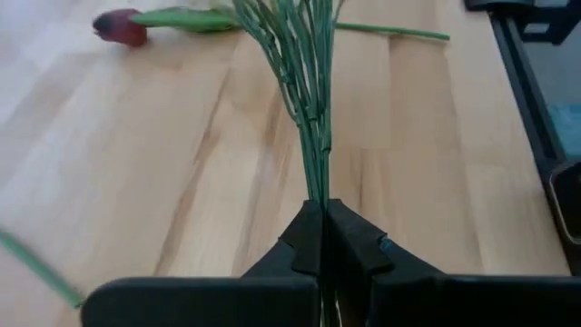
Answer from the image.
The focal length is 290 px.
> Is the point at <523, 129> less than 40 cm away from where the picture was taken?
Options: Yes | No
Yes
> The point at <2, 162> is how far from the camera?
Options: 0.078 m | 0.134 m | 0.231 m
0.231 m
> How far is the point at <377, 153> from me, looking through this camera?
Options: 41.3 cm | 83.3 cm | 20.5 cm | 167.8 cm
20.5 cm
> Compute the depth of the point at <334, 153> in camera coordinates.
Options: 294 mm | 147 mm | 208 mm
208 mm
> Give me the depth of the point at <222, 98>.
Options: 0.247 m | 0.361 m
0.247 m
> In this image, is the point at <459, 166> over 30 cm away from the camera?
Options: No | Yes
No
